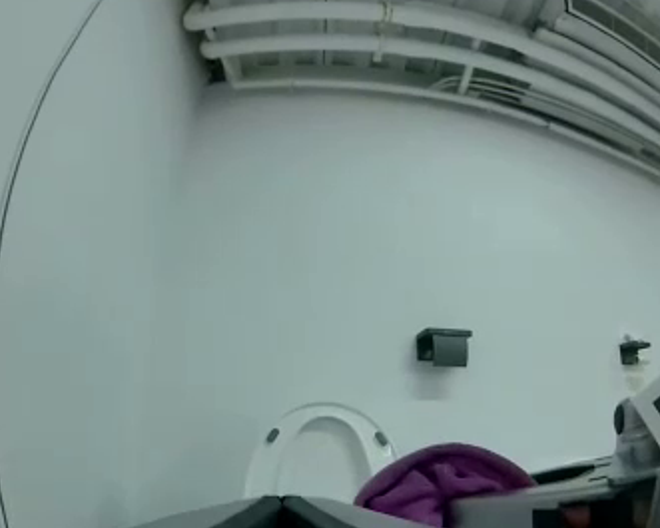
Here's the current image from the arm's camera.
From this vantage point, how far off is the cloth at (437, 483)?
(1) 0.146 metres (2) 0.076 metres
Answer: 1
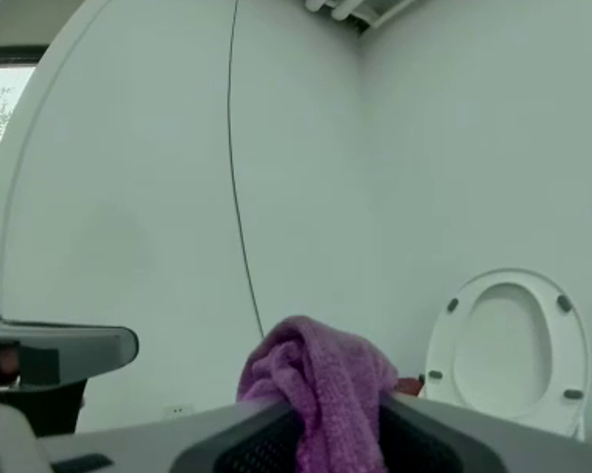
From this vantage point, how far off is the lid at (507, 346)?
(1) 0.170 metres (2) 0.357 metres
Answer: 2
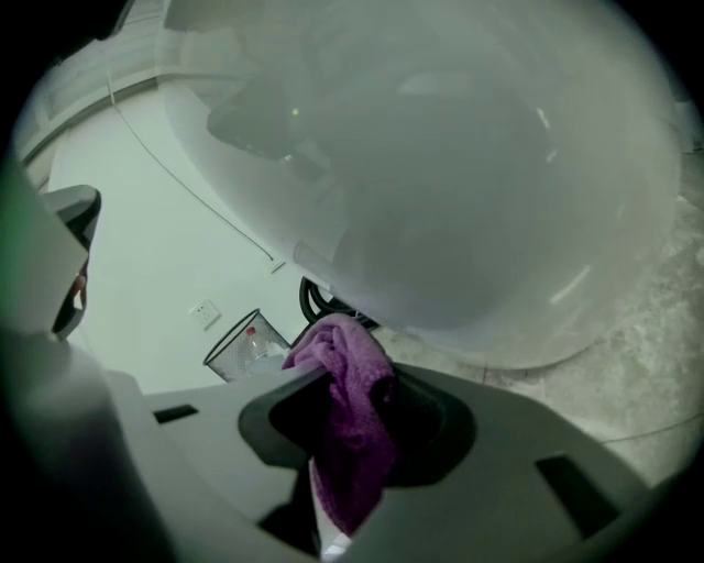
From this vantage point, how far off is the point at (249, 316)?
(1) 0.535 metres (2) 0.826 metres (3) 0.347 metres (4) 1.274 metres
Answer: 1
